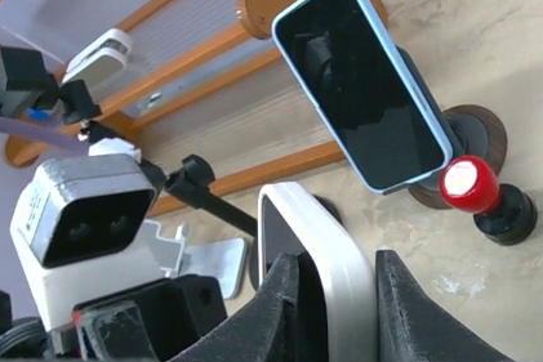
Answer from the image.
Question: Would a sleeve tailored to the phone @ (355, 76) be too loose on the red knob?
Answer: yes

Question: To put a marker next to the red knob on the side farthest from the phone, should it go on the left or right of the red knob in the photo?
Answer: right

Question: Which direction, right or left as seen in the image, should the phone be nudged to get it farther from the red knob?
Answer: left

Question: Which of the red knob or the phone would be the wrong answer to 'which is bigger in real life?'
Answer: the red knob

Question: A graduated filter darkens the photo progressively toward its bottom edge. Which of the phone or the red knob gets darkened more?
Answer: the red knob

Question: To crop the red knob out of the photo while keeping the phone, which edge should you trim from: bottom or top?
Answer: bottom

